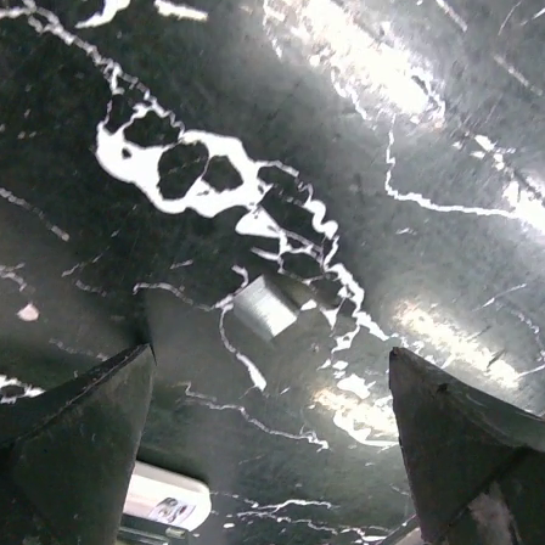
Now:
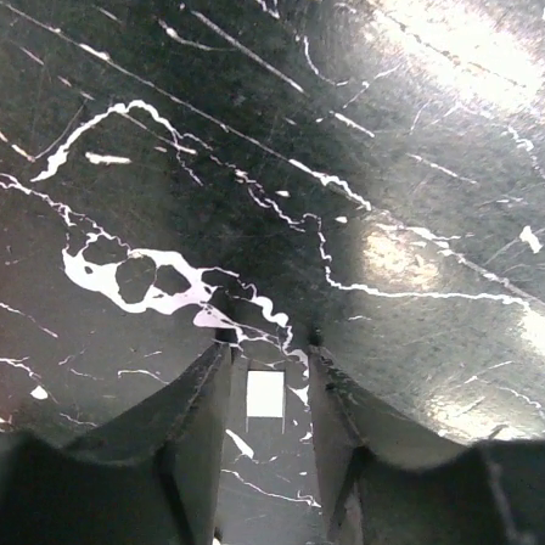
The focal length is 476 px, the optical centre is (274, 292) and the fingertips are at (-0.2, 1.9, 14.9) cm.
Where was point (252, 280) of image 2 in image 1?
[310, 181]
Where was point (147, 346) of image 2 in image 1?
[177, 254]
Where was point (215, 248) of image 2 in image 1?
[280, 139]
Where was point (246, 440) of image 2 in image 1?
[261, 370]
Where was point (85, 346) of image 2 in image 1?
[101, 252]
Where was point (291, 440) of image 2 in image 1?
[307, 369]
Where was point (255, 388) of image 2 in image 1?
[279, 308]
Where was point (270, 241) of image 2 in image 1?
[339, 137]
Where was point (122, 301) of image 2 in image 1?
[159, 196]
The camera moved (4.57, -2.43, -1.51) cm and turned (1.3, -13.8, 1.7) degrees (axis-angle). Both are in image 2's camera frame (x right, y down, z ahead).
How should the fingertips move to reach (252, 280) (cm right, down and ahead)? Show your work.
Same point in image 1: (310, 181)
Lens distortion: small
With the camera's turn undone = (310, 181) rotated by (-1.3, 13.8, -1.7) degrees = (426, 185)
Disparity in x = 426 - 252 = 174 px
Pixels from centre = 426 - 274 = 152 px
Depth = (focal length * move right - pixels from centre * move ahead) / disparity = (476 * 4.57 - 152 * (-1.51)) / 174 = (2175.32 - (-229.52)) / 174 = 2404.84 / 174 = 13.8 cm
Right of the camera = (x - centre x) * depth / focal length = (252 - 274) * 13.8 / 476 = -0.6 cm
Down from the camera = (y - centre y) * depth / focal length = (280 - 292) * 13.8 / 476 = -0.3 cm
From the fingertips = (right, down, depth) - fingertips = (-0.6, -0.3, 13.8) - (-0.2, 1.9, 14.9) = (-0.4, -2.2, -1.1) cm
Between the fingers? no
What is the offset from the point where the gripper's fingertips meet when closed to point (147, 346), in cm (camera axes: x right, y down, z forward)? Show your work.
Same point in image 1: (177, 254)
Lens distortion: small
With the camera's turn undone = (177, 254) rotated by (-1.3, 13.8, -1.7) degrees = (292, 267)
Disparity in x = 292 - 147 = 145 px
Pixels from centre = 292 - 274 = 18 px
Depth = (focal length * move right - pixels from centre * move ahead) / disparity = (476 * 4.57 - 18 * (-1.51)) / 145 = (2175.32 - (-27.18)) / 145 = 2202.5 / 145 = 15.2 cm
Right of the camera = (x - centre x) * depth / focal length = (147 - 274) * 15.2 / 476 = -4.1 cm
Down from the camera = (y - centre y) * depth / focal length = (346 - 292) * 15.2 / 476 = 1.7 cm
From the fingertips = (right, down, depth) - fingertips = (-4.1, 1.7, 15.2) - (-0.2, 1.9, 14.9) = (-3.9, -0.2, 0.3) cm
Between the fingers? maybe
